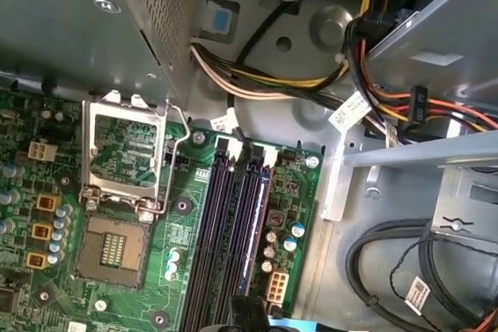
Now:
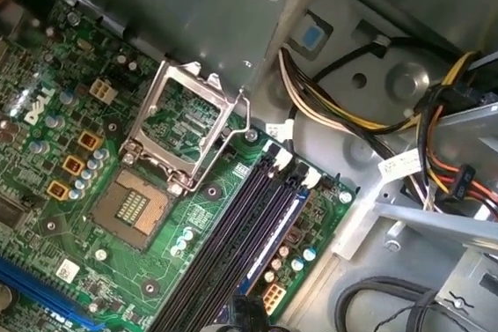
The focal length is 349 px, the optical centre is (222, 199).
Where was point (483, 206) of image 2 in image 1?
[451, 120]
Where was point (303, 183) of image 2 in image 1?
[264, 165]
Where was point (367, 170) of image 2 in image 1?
[325, 126]
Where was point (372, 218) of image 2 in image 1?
[347, 172]
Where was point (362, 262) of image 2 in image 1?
[356, 217]
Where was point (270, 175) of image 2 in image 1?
[231, 169]
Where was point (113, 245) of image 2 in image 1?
[110, 291]
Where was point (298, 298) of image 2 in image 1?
[307, 275]
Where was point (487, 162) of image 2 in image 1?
[432, 76]
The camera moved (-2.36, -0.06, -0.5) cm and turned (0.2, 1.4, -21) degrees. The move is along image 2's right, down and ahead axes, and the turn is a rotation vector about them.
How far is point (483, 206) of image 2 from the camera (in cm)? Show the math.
Same point in image 1: (451, 120)
Lens distortion: small
Without the rotation = (451, 120) rotated by (-0.2, -1.4, 21) degrees = (452, 207)
Parallax in x = 452 - 483 = -31 px
Pixels from centre = 452 - 222 = 230 px
Depth = (focal length * move right - pixels from centre * move ahead) / parallax = (349 * (-2.36) - 230 * (-0.5)) / (-31) = (-823.64 - (-115)) / (-31) = -708.64 / (-31) = 22.9 cm
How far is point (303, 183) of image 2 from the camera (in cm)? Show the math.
Same point in image 1: (264, 165)
Lens distortion: small
Without the rotation = (264, 165) rotated by (-0.2, -1.4, 21) degrees = (265, 182)
Parallax in x = 265 - 303 = -38 px
Pixels from centre = 265 - 222 = 43 px
Depth = (focal length * move right - pixels from centre * move ahead) / parallax = (349 * (-2.36) - 43 * (-0.5)) / (-38) = (-823.64 - (-21.5)) / (-38) = -802.14 / (-38) = 21.1 cm
